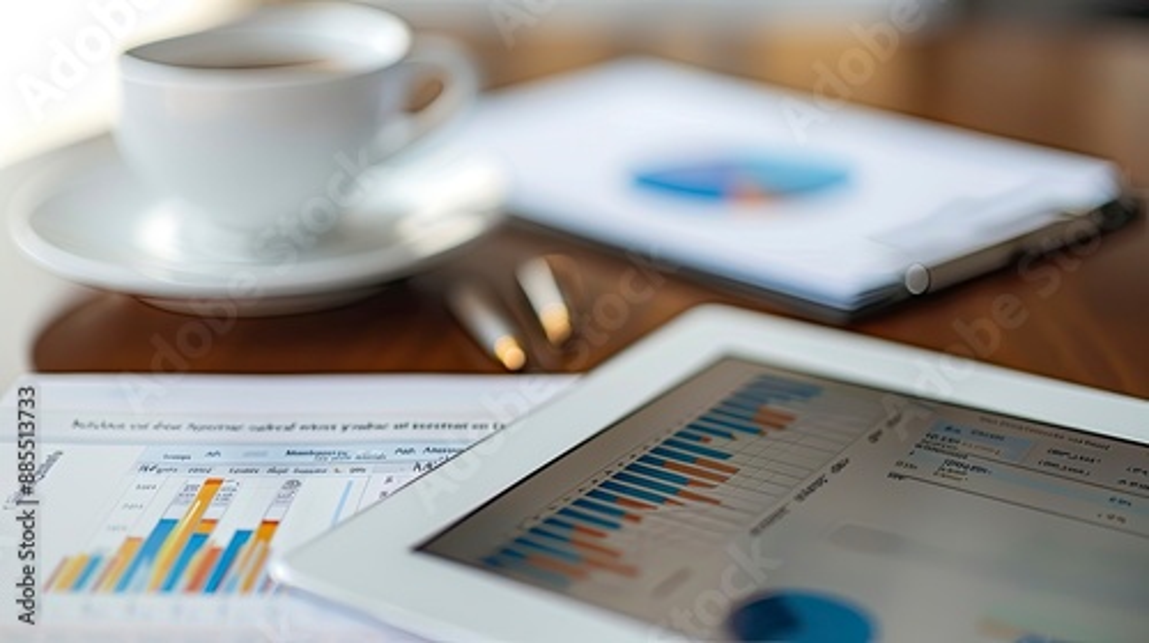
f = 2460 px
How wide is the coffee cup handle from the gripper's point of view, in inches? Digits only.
0.9
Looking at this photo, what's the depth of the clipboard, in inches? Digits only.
30.9
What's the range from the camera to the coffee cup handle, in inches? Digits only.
30.1
